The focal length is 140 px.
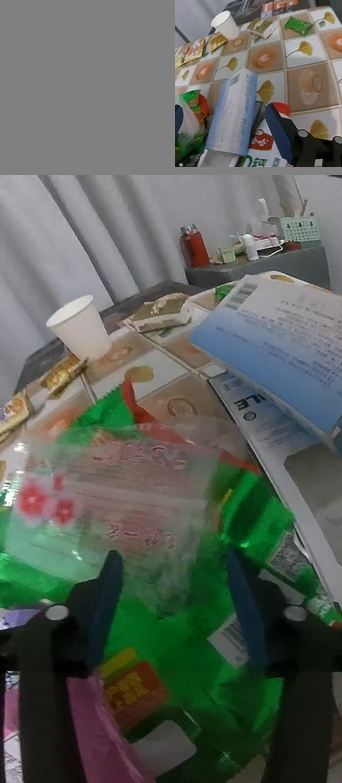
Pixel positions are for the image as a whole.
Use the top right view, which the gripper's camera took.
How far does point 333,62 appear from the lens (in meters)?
0.249

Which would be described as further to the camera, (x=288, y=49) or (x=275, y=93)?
(x=288, y=49)

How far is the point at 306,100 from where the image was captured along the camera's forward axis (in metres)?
0.233

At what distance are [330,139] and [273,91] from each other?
14.6 cm

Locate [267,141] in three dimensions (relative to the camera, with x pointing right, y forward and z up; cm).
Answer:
(1.5, 16.3, -7.4)

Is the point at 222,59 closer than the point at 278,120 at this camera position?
No

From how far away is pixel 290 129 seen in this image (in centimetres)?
8.4

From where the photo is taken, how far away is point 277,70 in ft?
0.972

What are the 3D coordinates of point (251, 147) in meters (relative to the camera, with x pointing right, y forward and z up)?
(-0.005, 0.164, -0.083)

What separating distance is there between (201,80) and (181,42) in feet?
3.605

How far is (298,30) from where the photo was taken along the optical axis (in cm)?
31.8

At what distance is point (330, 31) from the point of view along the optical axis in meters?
0.293

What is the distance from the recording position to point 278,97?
25.9cm

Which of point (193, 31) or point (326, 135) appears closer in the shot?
point (326, 135)

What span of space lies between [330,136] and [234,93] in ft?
0.553

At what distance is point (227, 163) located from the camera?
0.183 metres

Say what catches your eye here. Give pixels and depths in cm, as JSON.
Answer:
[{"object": "blue-and-white carton", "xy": [234, 111], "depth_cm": 17.6}]

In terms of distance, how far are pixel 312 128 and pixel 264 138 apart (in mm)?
87
